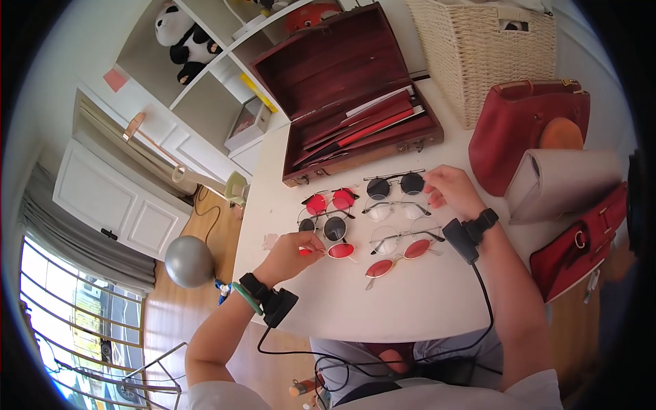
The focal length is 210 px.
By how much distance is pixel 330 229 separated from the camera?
0.429 meters

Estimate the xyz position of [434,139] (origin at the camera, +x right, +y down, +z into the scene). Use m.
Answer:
(0.220, -0.125, 0.358)

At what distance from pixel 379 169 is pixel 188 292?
222.1cm

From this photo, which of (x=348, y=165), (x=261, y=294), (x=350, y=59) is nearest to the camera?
(x=261, y=294)

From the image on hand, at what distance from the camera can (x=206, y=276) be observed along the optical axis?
4.698ft

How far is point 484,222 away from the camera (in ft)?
0.758

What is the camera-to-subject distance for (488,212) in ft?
0.768

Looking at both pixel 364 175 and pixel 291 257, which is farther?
pixel 364 175

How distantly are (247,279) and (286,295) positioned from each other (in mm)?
66

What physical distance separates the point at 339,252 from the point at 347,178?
0.537 ft

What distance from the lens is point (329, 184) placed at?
1.592 feet

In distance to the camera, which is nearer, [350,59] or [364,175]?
[364,175]

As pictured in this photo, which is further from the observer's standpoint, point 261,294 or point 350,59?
point 350,59

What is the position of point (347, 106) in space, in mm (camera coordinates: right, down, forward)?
(67, -262, 524)

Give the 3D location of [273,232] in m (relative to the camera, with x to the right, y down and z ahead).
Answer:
(-0.119, 0.071, 0.508)

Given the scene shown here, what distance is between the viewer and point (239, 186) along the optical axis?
4.658ft

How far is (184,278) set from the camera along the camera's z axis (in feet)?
4.215

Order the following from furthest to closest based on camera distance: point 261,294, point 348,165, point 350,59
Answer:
point 350,59 > point 348,165 > point 261,294

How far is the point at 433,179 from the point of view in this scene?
312mm

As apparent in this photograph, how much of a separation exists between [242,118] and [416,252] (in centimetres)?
87.1

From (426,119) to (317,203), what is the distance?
1.017 ft

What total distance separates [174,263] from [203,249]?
278 millimetres

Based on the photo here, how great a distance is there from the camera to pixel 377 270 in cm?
33.7
